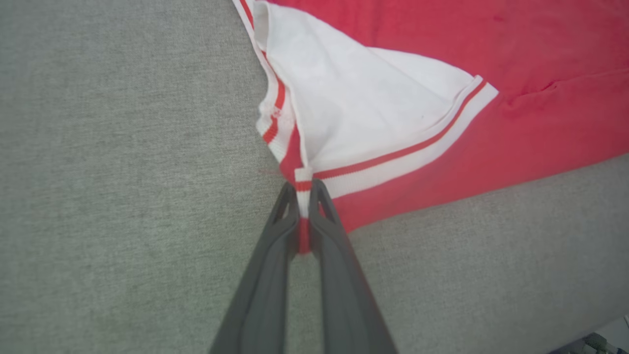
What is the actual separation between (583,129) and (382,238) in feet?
0.573

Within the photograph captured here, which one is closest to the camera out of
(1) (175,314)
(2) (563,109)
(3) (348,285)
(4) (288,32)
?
(3) (348,285)

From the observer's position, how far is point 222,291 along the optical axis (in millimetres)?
124

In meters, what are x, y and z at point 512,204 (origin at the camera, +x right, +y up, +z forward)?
(0.130, -0.024, 0.155)

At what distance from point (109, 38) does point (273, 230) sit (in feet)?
0.586

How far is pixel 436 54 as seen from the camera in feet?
0.561

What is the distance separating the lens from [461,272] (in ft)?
0.468

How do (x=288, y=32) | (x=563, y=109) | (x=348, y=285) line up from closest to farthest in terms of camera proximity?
(x=348, y=285) → (x=288, y=32) → (x=563, y=109)

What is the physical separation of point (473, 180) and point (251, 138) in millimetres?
139

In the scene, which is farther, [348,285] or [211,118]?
[211,118]

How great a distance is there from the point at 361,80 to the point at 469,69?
0.287ft

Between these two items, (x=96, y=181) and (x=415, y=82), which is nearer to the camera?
(x=96, y=181)

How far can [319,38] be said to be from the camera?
0.480ft

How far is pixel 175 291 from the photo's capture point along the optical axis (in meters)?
0.121

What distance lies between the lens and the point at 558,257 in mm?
154

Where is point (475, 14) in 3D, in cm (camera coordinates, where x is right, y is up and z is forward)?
(12.9, 12.2, 18.7)

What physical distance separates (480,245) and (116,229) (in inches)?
8.22

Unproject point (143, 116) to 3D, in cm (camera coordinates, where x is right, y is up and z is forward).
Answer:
(-10.0, 3.0, 13.9)

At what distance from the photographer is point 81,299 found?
11.4 cm

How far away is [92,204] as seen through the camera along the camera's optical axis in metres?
0.124

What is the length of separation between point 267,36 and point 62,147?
0.134m

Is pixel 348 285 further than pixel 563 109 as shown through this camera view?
No

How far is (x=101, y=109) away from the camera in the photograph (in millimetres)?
138
